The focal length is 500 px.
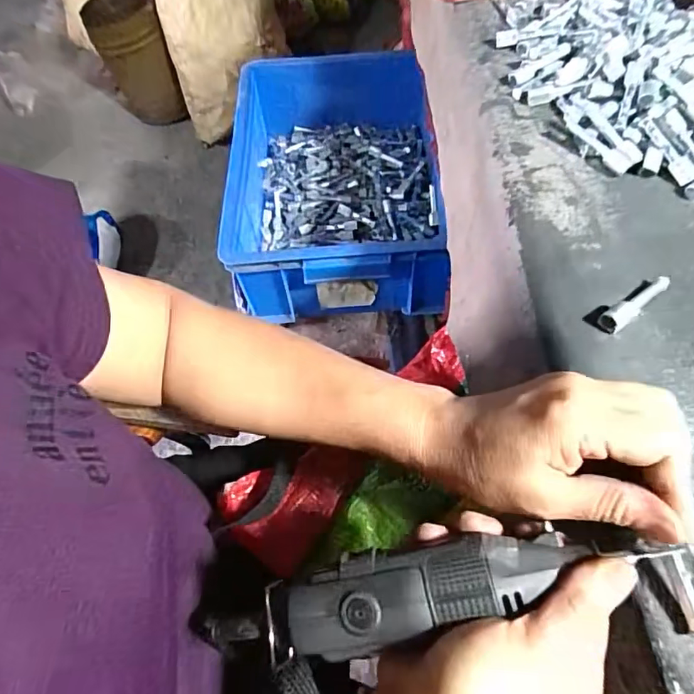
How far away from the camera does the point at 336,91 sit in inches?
31.78

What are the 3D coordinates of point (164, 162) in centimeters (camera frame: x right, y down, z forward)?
(-68.7, -69.2, 185.0)

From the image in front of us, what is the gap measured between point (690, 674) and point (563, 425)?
121mm

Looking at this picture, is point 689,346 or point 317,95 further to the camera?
point 317,95

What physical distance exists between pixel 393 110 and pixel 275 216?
0.912ft

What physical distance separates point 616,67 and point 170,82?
1.59 metres

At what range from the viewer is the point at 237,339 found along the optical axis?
1.085 ft

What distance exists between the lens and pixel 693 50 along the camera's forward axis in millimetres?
425

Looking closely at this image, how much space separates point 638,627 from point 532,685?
0.07 m

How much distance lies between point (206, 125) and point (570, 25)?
1381 mm

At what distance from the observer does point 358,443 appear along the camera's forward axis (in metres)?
0.30

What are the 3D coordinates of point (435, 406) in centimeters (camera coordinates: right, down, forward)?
(5.0, 3.4, 28.2)

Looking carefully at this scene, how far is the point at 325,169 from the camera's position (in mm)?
758

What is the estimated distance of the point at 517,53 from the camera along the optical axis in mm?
474

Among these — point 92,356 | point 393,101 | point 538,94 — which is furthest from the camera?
point 393,101

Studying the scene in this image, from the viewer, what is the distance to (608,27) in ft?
1.45

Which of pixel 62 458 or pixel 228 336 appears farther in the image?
pixel 228 336

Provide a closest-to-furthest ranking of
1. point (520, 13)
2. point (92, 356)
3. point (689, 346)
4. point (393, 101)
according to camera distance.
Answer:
point (92, 356), point (689, 346), point (520, 13), point (393, 101)

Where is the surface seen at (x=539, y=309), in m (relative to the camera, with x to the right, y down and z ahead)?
(0.128, -0.025, 0.334)

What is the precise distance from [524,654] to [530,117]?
40.5 cm

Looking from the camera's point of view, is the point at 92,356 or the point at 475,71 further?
the point at 475,71

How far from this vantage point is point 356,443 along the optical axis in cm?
29.7

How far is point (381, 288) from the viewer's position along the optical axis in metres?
0.66
